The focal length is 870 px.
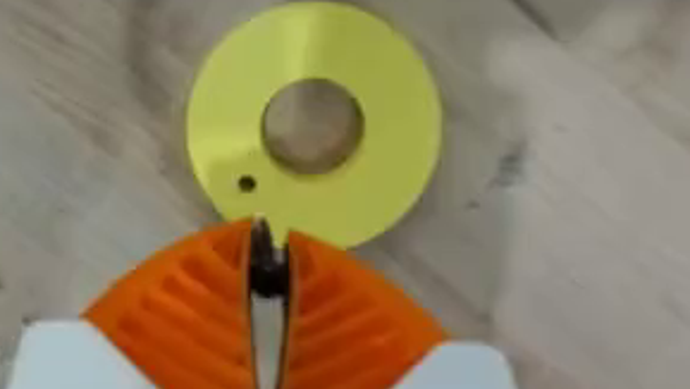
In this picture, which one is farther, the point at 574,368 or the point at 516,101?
the point at 574,368

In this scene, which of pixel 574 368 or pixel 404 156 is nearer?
pixel 404 156

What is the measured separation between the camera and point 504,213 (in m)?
0.336

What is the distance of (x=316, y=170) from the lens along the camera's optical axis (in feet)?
1.035

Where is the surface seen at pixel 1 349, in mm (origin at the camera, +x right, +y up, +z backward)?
(-134, -61, -327)

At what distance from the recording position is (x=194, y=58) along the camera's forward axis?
0.307 metres

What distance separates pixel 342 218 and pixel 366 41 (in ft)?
0.205

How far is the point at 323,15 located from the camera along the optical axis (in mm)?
294

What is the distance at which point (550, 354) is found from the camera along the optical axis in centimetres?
35.5

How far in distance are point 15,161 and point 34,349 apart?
0.590ft

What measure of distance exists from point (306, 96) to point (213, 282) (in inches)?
5.98

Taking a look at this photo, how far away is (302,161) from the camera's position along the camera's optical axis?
31.5 cm

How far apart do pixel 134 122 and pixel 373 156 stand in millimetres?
87

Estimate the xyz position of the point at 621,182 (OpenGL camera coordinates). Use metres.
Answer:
(0.101, 0.004, -0.338)

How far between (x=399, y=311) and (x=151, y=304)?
1.87 inches

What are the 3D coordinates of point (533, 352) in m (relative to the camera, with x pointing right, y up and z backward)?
(0.073, -0.062, -0.354)

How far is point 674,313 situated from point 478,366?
226 millimetres

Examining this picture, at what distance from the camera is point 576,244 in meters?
0.343

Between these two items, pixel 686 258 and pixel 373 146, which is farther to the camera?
pixel 686 258

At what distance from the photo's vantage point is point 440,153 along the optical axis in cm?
32.6

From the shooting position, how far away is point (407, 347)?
163mm
